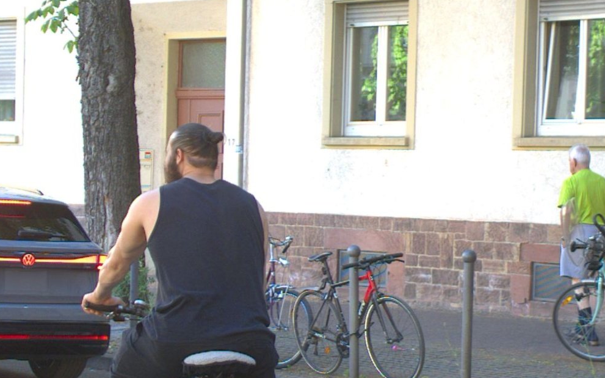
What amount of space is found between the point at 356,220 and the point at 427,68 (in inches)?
178

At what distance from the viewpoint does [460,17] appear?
891 inches

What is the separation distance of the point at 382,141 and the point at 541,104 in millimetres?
2344

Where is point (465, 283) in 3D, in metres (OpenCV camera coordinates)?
(1.75, 1.01, 22.49)

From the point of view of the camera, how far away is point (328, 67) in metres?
24.3

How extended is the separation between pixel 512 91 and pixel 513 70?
0.73 feet

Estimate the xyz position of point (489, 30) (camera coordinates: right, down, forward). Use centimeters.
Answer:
(199, -167, 2228)

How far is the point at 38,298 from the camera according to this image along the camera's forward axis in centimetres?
1525

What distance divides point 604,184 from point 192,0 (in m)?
8.51

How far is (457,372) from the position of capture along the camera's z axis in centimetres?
1642

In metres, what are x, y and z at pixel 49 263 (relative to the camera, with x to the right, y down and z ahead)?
(-1.85, 0.54, 15.31)

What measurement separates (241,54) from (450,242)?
588 centimetres

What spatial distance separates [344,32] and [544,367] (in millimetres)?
8209

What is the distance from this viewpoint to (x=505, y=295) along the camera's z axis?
22005mm

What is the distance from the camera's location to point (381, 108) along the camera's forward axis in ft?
79.7

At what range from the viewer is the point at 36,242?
1527cm

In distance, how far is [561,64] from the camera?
2175 centimetres

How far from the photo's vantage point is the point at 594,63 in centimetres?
2157
